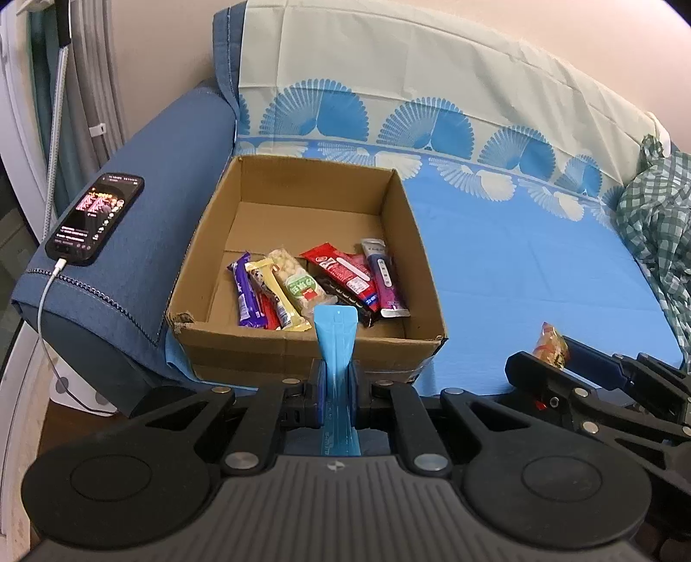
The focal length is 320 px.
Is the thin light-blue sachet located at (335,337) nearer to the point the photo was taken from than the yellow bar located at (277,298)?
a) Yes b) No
a
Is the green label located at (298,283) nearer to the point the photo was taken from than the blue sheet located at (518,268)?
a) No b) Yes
b
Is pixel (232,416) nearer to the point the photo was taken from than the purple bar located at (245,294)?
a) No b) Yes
b
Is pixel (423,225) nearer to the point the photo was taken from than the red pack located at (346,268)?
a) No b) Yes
a
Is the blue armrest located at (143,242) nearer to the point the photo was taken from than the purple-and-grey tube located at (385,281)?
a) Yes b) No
a
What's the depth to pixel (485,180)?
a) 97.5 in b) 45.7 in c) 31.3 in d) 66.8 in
c
